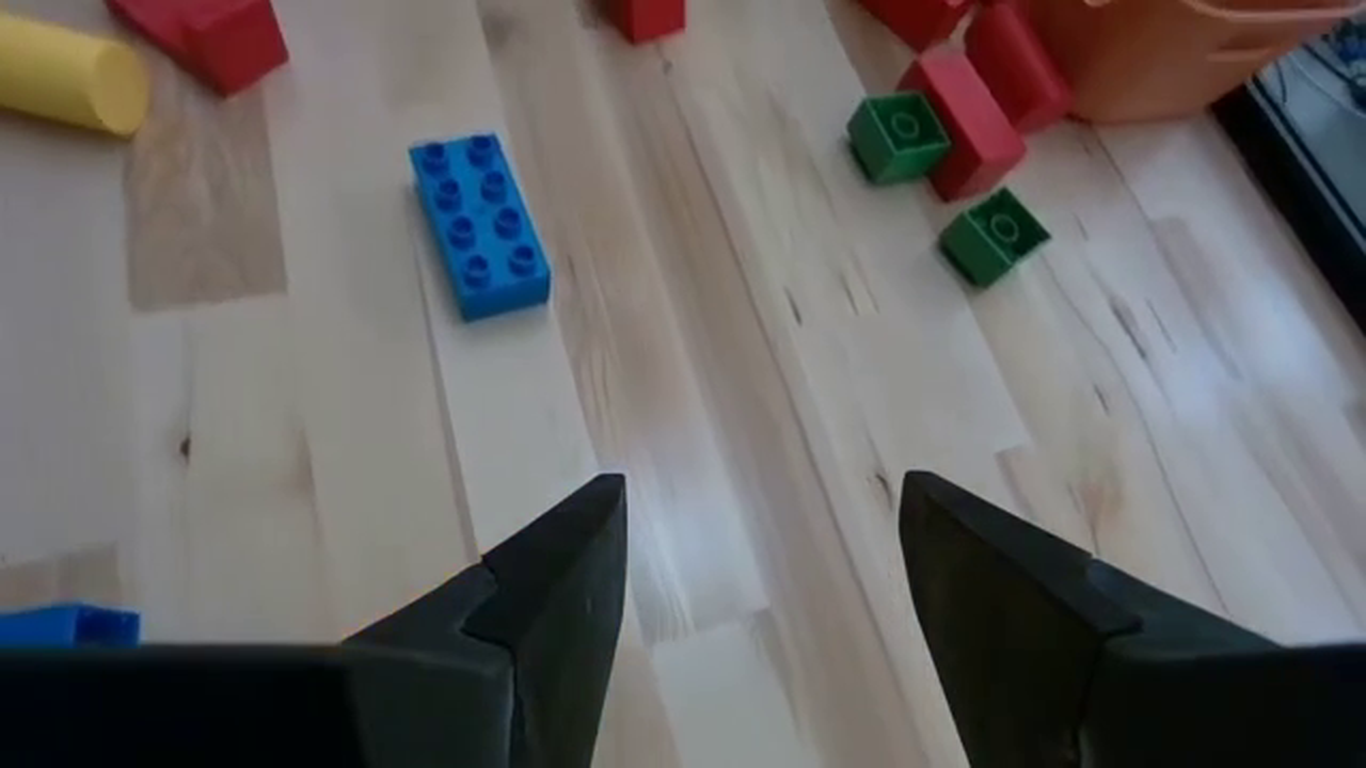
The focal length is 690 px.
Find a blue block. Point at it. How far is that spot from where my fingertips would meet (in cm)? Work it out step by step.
Where the fingertips would meet: pixel (763, 504), depth ≈ 10.9 cm
Blue block: pixel (466, 184), depth ≈ 24.5 cm
Forward = object depth - fingertip depth = 24.5 - 10.9 = 13.6 cm
Right of the fingertips ≈ -9.2 cm
Down from the fingertips ≈ -9.1 cm
Distance = √(forward² + right² + down²) = √(13.6² + (-9.2)² + (-9.1)²) = 18.8 cm
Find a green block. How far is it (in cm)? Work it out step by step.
Location: (899, 139)
Edges: (876, 96), (917, 178)
Span in the image = √((917 - 876)² + (178 - 96)²) = 92 px
True span ≈ 4.1 cm
Depth = focal length · true span / span in the image = 690 · 4.1 / 92 = 30.7 cm
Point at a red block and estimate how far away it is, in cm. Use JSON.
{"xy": [942, 75], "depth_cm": 31.1}
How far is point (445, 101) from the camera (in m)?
0.280
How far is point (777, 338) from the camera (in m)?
0.273
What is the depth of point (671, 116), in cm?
30.5
